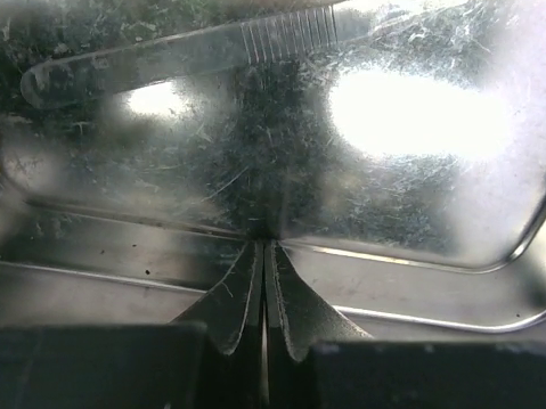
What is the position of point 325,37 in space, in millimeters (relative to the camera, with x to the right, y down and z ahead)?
(13, -42, 112)

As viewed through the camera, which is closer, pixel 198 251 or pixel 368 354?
pixel 368 354

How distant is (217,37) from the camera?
0.11 metres

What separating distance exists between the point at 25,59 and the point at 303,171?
8.1cm

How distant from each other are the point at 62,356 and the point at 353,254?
127 millimetres

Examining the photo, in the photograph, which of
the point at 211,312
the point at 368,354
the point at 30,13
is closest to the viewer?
the point at 368,354

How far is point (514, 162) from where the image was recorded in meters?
0.13

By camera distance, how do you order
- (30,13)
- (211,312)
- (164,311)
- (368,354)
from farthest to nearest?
(164,311) > (30,13) > (211,312) > (368,354)

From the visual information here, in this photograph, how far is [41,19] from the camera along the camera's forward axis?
110 millimetres

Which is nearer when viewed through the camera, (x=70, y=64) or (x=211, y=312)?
(x=211, y=312)

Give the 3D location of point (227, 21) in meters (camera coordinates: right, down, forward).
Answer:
(-0.011, -0.046, 0.110)

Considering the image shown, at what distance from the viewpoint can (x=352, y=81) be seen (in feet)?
0.39

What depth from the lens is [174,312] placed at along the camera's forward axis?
0.14 meters

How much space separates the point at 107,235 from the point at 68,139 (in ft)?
0.11

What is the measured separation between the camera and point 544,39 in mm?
112

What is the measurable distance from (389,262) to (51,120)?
11.4cm

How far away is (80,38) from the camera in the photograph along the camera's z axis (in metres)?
0.11

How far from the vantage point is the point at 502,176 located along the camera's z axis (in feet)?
0.44

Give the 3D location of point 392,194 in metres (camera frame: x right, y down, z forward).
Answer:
(0.036, -0.003, 0.137)

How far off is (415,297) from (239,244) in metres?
0.06

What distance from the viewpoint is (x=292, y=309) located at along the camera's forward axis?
0.09 meters

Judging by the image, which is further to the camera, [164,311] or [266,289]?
[164,311]

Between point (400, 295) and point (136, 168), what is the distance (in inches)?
3.81
